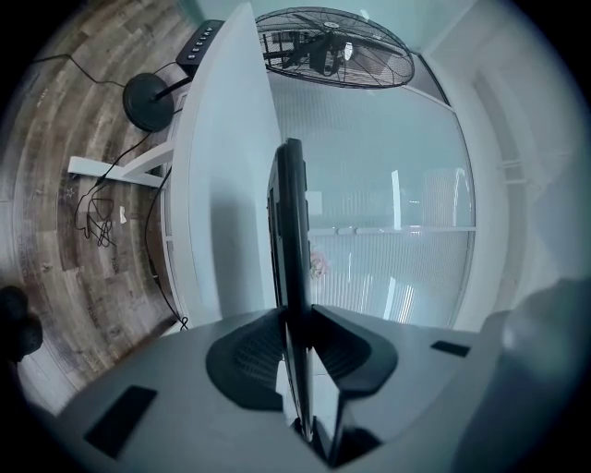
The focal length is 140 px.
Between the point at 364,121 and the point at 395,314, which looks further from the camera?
the point at 395,314

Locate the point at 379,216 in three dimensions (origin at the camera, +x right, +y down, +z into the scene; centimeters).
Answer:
(43.3, -10.5, 65.3)

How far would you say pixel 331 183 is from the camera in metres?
0.643

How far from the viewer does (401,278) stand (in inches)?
26.90

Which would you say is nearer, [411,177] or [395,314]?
[411,177]

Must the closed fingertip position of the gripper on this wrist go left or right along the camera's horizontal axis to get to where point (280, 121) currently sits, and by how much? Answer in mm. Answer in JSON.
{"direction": "left", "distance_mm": 94}

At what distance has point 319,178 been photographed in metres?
0.642

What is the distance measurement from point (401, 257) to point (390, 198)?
1.103ft

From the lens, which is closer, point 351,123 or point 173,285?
point 351,123

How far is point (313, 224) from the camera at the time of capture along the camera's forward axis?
26.17 inches

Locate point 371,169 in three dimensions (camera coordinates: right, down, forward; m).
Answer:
(0.390, -0.350, 0.628)

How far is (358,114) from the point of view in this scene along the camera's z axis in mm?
591

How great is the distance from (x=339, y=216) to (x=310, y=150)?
1.196ft

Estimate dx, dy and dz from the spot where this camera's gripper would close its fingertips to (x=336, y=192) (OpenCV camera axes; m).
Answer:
(0.188, -0.270, 0.537)

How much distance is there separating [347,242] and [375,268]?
0.221 meters

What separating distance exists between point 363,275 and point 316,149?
2.299 feet

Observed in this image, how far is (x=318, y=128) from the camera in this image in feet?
2.009

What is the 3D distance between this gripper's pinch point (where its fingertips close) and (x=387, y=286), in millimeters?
809

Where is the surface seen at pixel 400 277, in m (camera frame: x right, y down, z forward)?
(0.606, 0.238, 0.683)

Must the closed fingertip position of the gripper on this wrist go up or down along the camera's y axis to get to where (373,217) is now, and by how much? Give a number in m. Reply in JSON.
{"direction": "up", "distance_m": 0.152}

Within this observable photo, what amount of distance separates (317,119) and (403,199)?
0.633 meters

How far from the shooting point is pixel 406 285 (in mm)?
687

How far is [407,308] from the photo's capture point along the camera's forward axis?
702 mm

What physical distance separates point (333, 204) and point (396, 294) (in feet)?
2.152

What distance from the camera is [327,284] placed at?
69.2cm
